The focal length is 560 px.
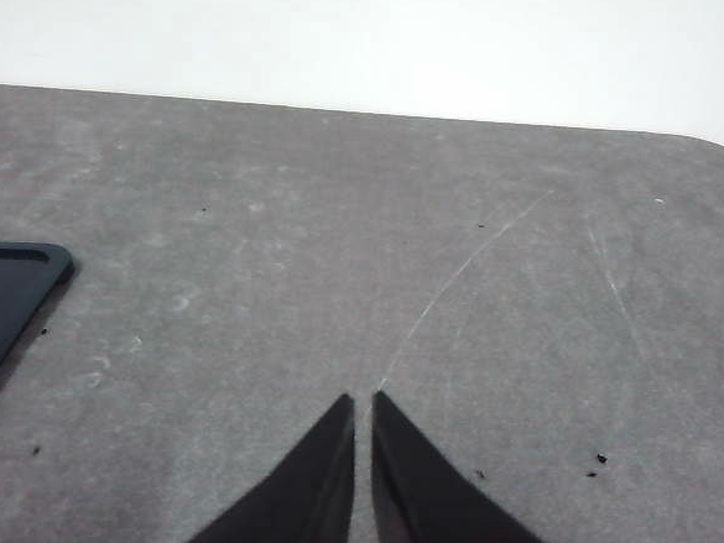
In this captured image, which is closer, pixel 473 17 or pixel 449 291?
pixel 449 291

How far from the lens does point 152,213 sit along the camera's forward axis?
0.44 m

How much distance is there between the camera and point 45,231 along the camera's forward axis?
400mm

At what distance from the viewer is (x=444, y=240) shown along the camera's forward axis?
448mm

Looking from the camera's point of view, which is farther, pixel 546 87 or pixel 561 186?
pixel 546 87

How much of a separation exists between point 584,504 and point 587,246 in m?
0.26

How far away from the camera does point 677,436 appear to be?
29.3 cm

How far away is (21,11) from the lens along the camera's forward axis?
0.64 m

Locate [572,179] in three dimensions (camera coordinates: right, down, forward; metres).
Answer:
(0.220, -0.096, 0.588)

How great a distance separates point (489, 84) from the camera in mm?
703

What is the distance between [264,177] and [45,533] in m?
0.36

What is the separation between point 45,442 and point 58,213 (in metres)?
0.23

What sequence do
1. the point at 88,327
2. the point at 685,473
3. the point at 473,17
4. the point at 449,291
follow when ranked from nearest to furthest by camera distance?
the point at 685,473
the point at 88,327
the point at 449,291
the point at 473,17

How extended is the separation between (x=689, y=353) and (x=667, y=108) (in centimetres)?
49.3

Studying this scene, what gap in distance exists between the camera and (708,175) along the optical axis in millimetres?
641

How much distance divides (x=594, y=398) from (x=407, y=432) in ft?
0.80

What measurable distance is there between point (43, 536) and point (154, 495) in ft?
0.14

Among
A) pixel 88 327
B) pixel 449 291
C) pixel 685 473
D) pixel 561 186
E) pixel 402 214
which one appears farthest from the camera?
pixel 561 186

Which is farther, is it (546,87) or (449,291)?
(546,87)

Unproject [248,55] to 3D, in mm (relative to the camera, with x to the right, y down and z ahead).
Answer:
(-136, -259, 673)

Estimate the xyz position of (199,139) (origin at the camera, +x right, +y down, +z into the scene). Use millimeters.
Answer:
(-168, -138, 582)

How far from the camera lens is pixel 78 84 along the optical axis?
68.2cm

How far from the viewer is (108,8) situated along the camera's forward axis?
639 mm
